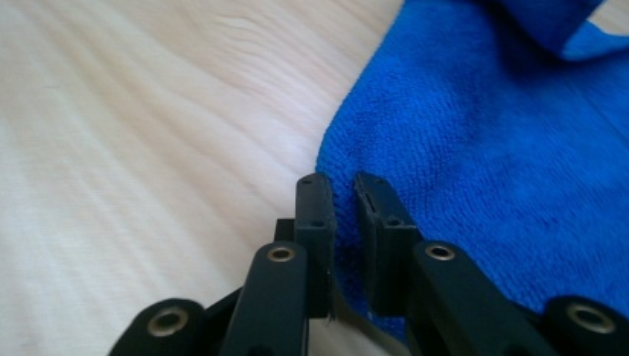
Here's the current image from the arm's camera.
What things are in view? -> A blue cloth, a pale wood-grain surface and a black two-fingered gripper are in view.
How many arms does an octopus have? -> An octopus has eight arms.
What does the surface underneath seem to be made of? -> It seems to be made of light-coloured wood, or something with a wood-grain finish.
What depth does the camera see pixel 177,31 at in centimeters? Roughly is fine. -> 15 centimetres.
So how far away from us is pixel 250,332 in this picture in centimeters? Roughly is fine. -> 5 centimetres.
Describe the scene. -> A black gripper reaches in from the bottom of the photo, with its two fingers at the edge of a blue cloth. The cloth lies on a pale surface with a wood grain, and part of it is folded over near the top right.
